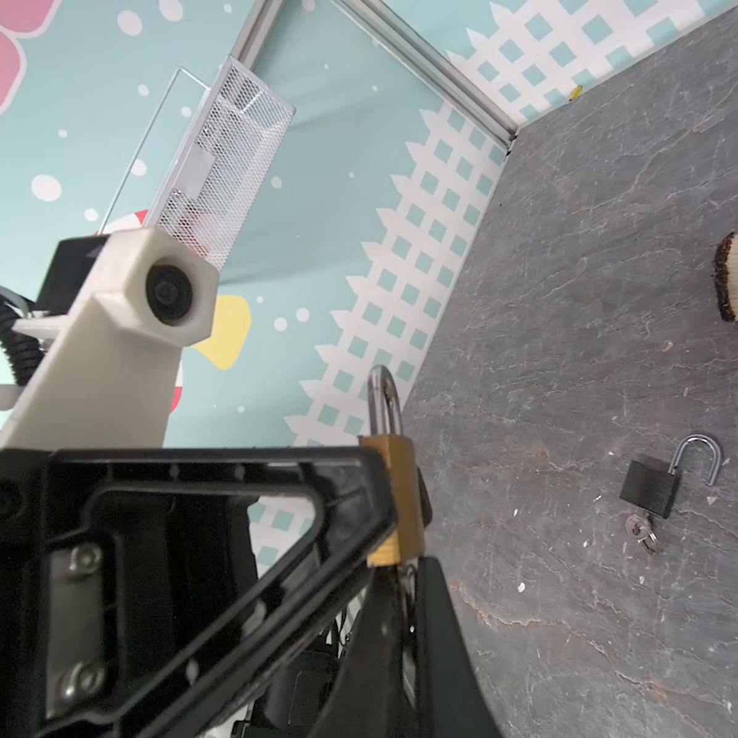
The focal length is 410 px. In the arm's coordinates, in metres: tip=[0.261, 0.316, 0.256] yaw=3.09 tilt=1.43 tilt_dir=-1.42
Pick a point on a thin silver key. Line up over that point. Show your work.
Thin silver key: at (407, 591)
Spot straight below the gripper: (404, 589)
Offset right in the picture ≈ 0.009 m
Offset up in the picture ≈ -0.005 m
Picture right, in the arm's axes = (cos(yaw), sin(yaw)) = (cos(3.09), sin(3.09)) = (-0.999, 0.052)
Picture up, in the arm's axes = (-sin(yaw), cos(yaw)) = (-0.052, -0.999)
Move = offset right × picture right + offset up × picture up = 0.009 × (-0.999, 0.052) + (-0.005) × (-0.052, -0.999) = (-0.009, 0.005) m
Goal = tip + move = (0.261, 0.316) + (-0.009, 0.005) = (0.252, 0.321) m
Length of the move = √((-0.009)² + 0.005²) = 0.010 m
Lined up before the move (within 0.02 m)? 0.010 < 0.02, so yes
